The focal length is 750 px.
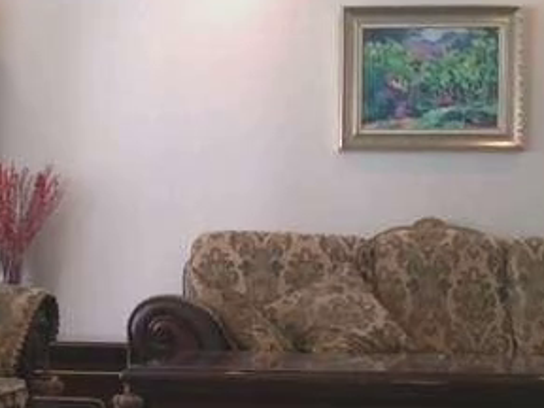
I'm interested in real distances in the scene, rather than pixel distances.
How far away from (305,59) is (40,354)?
6.586 feet

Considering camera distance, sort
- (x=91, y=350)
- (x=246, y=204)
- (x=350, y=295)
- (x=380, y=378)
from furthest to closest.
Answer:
1. (x=246, y=204)
2. (x=350, y=295)
3. (x=91, y=350)
4. (x=380, y=378)

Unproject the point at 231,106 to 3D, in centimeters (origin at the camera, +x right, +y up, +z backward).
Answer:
(-18.9, 43.5, -345.7)

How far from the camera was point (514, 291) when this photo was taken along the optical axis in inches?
118.51

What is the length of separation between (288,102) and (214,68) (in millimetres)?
374

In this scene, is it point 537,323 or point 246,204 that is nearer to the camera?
point 537,323

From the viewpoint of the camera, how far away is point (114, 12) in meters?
3.533

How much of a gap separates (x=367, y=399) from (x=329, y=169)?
226.4 centimetres

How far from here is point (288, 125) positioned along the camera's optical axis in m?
3.442

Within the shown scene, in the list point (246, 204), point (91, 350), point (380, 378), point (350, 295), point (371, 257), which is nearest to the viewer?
point (380, 378)

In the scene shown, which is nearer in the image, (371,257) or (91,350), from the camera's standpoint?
(91,350)

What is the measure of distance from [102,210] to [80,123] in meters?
0.422

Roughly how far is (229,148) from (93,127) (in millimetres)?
638

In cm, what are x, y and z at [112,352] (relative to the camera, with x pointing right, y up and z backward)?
(-53.1, -49.5, -241.8)

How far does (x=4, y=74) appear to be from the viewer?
3.488 m

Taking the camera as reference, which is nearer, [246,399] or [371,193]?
[246,399]

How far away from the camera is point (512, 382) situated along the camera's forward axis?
1187 mm

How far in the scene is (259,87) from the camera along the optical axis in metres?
3.471

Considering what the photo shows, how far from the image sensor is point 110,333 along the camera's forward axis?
10.675 feet

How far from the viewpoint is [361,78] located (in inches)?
136.31

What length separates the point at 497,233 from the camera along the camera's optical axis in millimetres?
3360

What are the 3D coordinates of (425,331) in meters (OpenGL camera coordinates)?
(0.602, -0.505, -2.940)

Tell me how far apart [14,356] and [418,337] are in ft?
5.540
